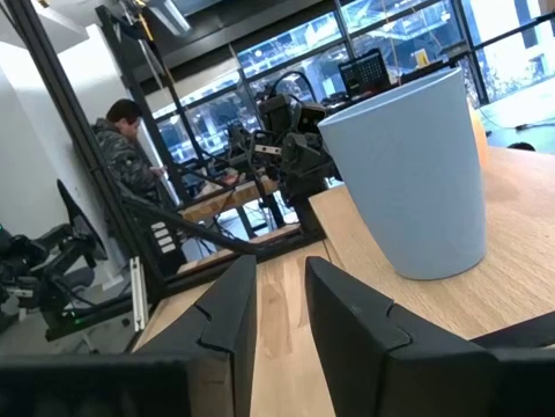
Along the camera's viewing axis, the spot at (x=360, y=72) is 419.1 centimetres out.
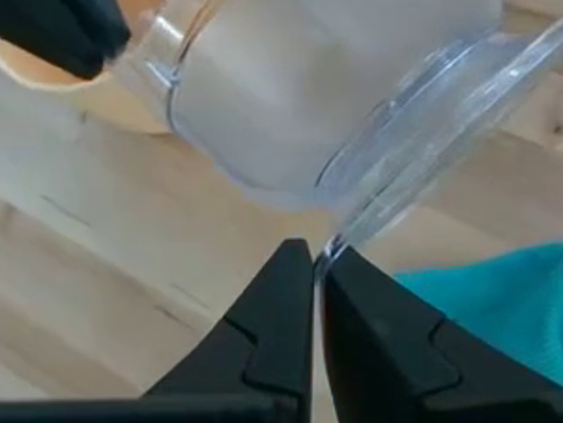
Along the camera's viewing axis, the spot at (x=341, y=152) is 9.8 centimetres out.
